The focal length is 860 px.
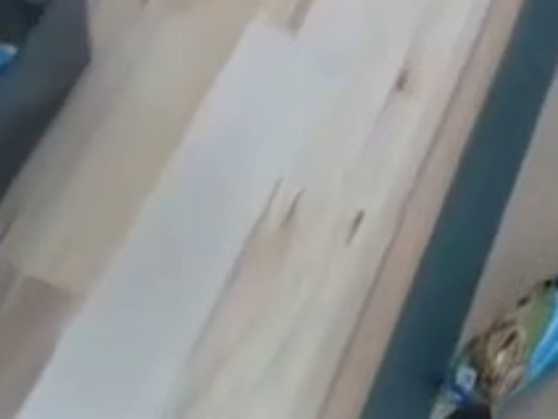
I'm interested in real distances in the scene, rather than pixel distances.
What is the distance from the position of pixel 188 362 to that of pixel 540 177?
0.571 feet

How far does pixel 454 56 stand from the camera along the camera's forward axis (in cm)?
40.6

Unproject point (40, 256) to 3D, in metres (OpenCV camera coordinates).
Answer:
(-0.088, 0.019, 0.354)

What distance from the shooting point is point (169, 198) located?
368mm

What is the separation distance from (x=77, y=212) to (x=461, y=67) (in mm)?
181

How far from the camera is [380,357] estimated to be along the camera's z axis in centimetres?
33.9

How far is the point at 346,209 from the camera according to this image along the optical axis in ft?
1.208

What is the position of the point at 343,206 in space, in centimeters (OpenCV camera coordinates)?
(2.8, -0.1, 36.8)

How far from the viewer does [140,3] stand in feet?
1.345

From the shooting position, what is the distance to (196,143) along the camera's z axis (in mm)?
380

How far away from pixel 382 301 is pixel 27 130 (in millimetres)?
152

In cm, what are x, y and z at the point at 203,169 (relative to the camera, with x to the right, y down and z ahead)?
(-2.9, -1.6, 37.4)

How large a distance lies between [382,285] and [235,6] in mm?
149

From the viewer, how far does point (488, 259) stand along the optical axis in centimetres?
35.9

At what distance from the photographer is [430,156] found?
38.1cm

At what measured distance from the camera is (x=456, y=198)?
372 mm

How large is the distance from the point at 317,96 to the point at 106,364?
0.481 ft

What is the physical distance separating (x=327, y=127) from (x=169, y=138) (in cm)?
6.6
